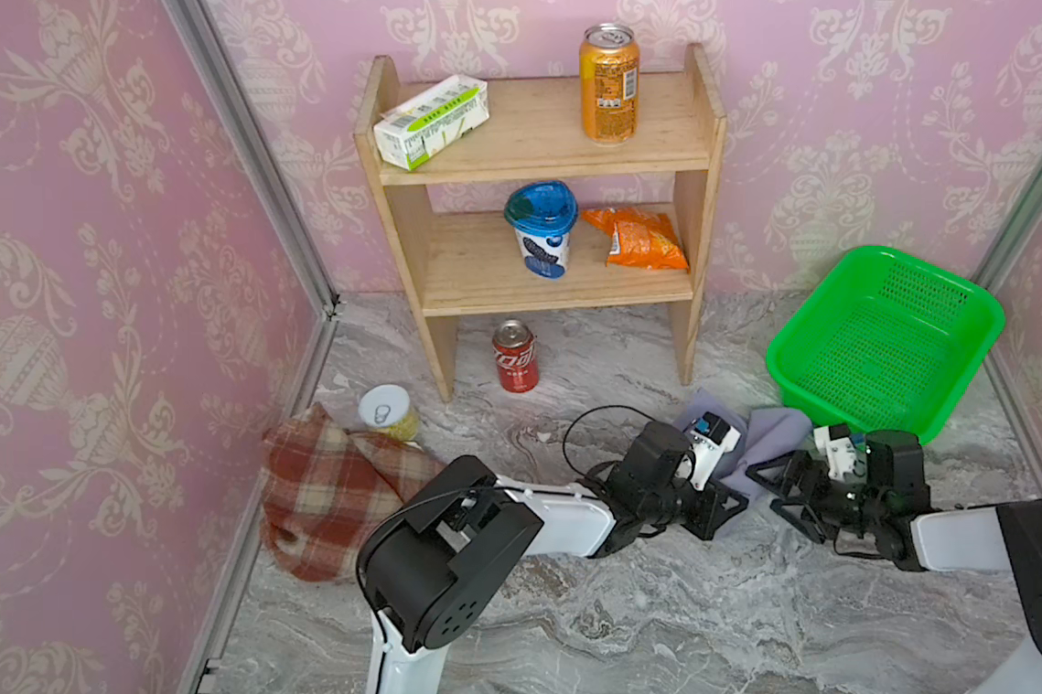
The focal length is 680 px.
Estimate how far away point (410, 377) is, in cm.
111.8
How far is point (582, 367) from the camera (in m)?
1.126
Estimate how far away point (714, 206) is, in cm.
82.5
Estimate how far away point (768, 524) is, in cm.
95.1
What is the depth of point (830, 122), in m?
0.993
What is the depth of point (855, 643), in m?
0.852
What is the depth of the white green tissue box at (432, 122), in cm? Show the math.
Edges: (376, 155), (488, 88)
Real size: about 15.4 cm
Size in the image = sqrt((488 - 376)^2 + (155 - 88)^2) = 131 px
Distance from the camera = focal length * real size / size in the image = 680 * 15.4 / 131 = 79.9 cm
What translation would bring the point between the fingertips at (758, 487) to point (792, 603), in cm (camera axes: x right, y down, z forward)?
3.1, 13.8, -5.9
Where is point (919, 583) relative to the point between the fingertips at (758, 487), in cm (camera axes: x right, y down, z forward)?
20.3, 11.8, -4.4
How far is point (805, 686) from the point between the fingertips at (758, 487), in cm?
25.0
